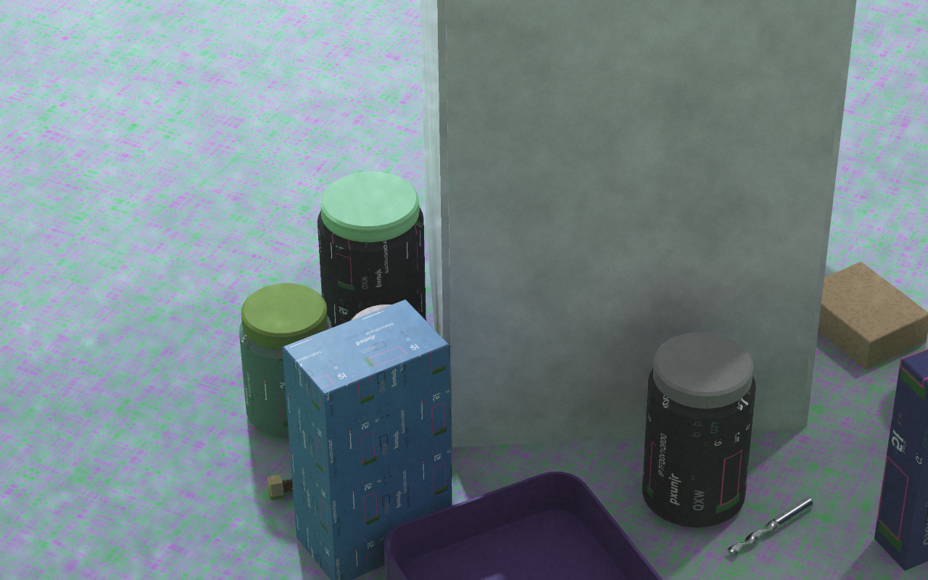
For the log: distance between pixel (605, 214) and the jar near (698, 429)? 0.5 ft
Checking: how far is pixel (330, 354) from my camera right now? 4.9 ft
please estimate depth for pixel (605, 214) 5.1 ft
what depth is the box near (869, 316) at 5.7 ft
